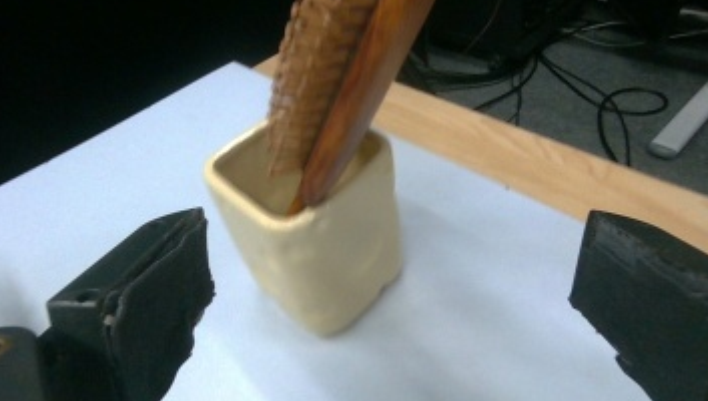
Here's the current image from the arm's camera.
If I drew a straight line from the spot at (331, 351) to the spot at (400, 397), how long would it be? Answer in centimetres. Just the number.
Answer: 5.0
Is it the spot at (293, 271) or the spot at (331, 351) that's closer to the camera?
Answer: spot at (293, 271)
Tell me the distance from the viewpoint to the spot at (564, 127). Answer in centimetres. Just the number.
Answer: 134.3
